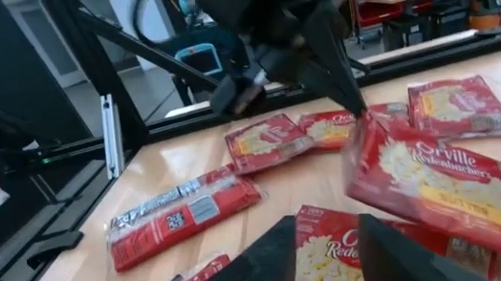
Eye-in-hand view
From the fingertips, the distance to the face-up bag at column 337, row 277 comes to 0.122 meters.
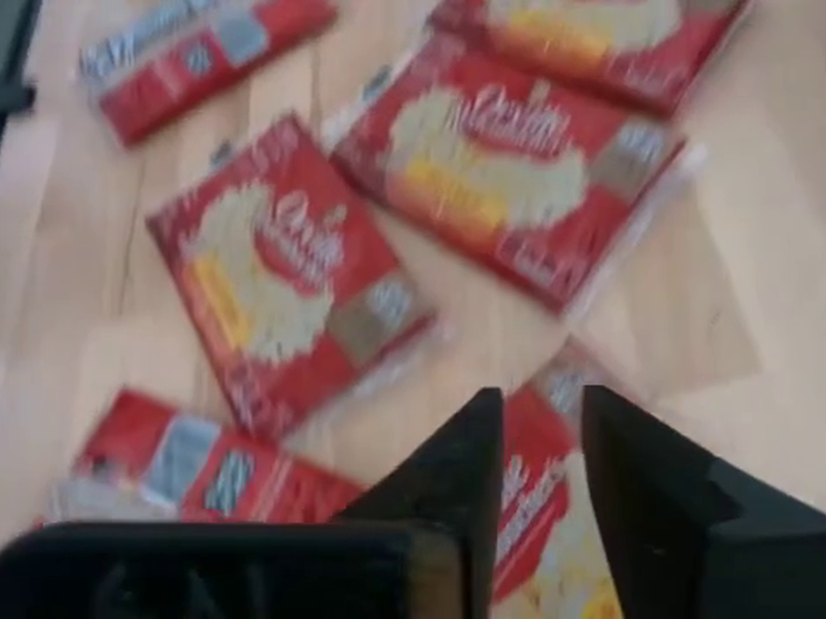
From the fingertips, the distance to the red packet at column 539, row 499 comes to 0.107 meters.
